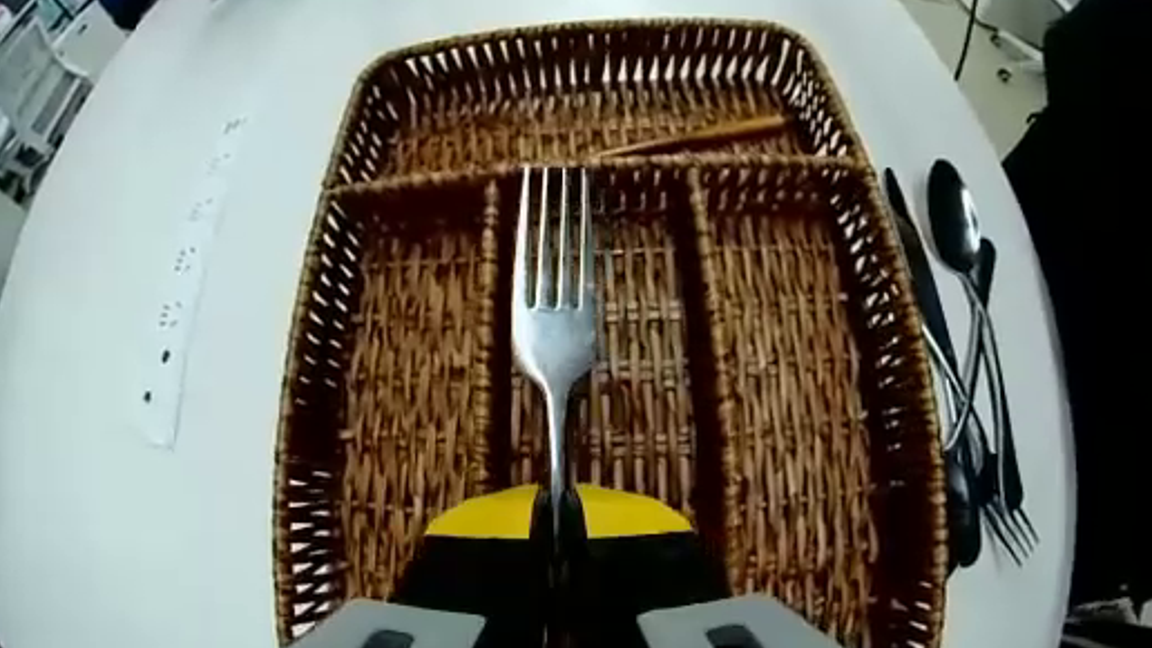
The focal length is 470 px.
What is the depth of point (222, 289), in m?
0.26
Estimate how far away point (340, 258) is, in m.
0.21
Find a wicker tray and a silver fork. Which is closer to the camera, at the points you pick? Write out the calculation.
Wicker tray: at (757, 398), depth ≈ 18.3 cm
Silver fork: at (554, 318), depth ≈ 13.5 cm
Depths: 13.5 < 18.3
Answer: silver fork
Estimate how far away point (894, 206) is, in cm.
20.8
